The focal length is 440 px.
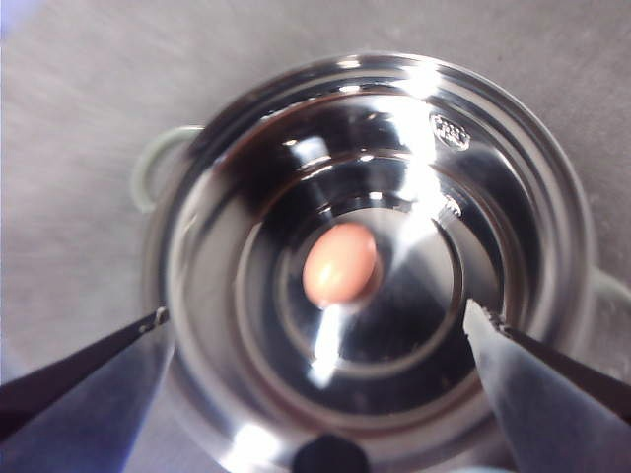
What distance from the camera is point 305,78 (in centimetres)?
26.9

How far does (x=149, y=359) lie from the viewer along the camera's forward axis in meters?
0.108

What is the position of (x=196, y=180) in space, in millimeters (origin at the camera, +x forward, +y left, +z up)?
(272, 77, 33)

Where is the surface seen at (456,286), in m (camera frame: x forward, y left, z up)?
(0.303, -0.091, -0.035)

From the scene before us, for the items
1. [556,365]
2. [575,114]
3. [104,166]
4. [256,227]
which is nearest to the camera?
[556,365]

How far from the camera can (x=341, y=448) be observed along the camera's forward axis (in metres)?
0.213

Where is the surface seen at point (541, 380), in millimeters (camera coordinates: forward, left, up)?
(94, -46, -31)

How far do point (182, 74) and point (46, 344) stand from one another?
0.992 ft

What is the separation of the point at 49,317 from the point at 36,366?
0.043 m

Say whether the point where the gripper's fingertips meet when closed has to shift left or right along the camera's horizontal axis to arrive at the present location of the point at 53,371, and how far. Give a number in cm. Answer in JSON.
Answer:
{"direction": "left", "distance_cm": 5.5}

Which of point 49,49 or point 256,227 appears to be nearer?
point 256,227

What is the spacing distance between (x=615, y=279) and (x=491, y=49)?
228 millimetres

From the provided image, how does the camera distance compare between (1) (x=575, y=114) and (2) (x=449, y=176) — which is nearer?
(2) (x=449, y=176)

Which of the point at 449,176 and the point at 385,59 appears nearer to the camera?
the point at 385,59

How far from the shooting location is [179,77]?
0.486 metres

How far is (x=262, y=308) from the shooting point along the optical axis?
0.304 metres

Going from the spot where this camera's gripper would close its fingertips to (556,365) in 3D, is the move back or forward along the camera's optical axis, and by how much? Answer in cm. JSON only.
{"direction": "back", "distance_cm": 3.6}

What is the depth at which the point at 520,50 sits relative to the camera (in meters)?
0.402

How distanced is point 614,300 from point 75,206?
19.03 inches

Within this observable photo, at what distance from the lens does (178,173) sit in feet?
0.880

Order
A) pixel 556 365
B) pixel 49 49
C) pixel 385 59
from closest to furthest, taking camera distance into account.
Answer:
1. pixel 556 365
2. pixel 385 59
3. pixel 49 49

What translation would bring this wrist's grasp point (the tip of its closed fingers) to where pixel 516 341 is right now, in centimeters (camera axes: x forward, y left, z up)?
(-2.4, -4.7, 0.0)

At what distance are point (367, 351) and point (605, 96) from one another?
0.949 feet

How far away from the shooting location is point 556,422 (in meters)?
0.090

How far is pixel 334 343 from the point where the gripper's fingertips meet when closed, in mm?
181

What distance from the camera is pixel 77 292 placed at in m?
0.416

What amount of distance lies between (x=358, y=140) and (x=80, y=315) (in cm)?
30.1
